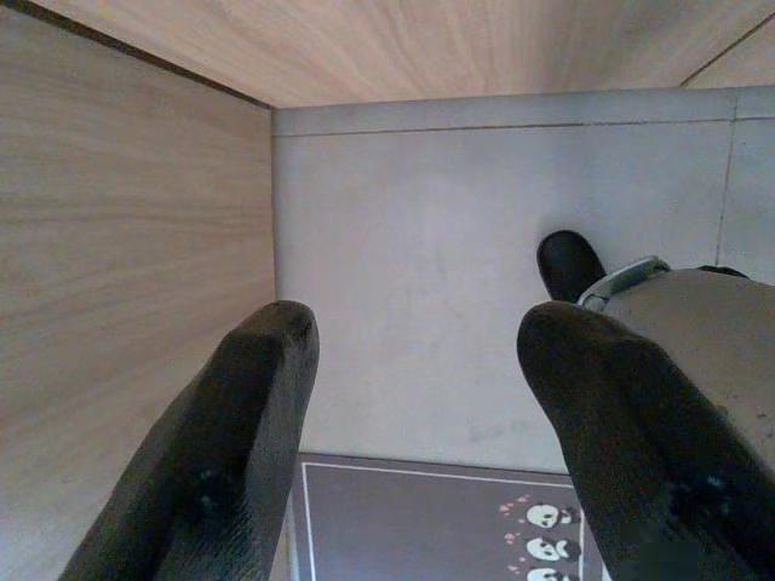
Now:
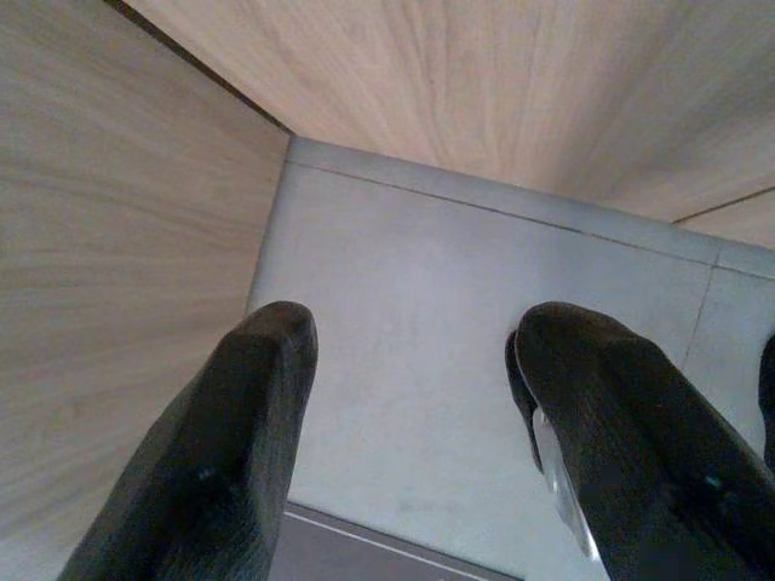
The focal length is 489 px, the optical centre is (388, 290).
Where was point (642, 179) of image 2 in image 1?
[632, 48]
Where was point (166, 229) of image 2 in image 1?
[177, 232]
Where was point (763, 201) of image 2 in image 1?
[770, 31]
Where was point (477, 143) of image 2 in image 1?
[453, 60]
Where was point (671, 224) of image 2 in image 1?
[678, 88]
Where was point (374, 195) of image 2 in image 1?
[368, 145]
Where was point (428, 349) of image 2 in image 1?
[459, 282]
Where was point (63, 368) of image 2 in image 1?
[123, 383]
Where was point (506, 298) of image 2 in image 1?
[524, 212]
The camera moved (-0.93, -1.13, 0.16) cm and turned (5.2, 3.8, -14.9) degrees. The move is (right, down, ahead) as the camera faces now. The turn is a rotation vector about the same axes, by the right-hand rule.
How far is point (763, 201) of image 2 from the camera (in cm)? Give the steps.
Match in image 1: (770, 31)
Lens distortion: small
Corrected for the turn = (770, 31) rotated by (-5.2, -3.8, 14.9) degrees = (752, 188)
Parallax in y = 188 - 201 = -13 px
Pixels from centre = 188 - 290 = -102 px
Depth = (focal length * move down - pixels from centre * move ahead) / parallax = (489 * (-1.13) - (-102) * 0.16) / (-13) = (-552.57 - (-16.32)) / (-13) = -536.25 / (-13) = 41.2 cm
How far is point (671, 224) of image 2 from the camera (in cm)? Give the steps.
Match in image 1: (678, 88)
Lens distortion: small
Corrected for the turn = (678, 88) rotated by (-5.2, -3.8, 14.9) degrees = (663, 215)
Parallax in y = 215 - 224 = -9 px, too small to triangulate
Depth by eye ≈ 60.2 cm
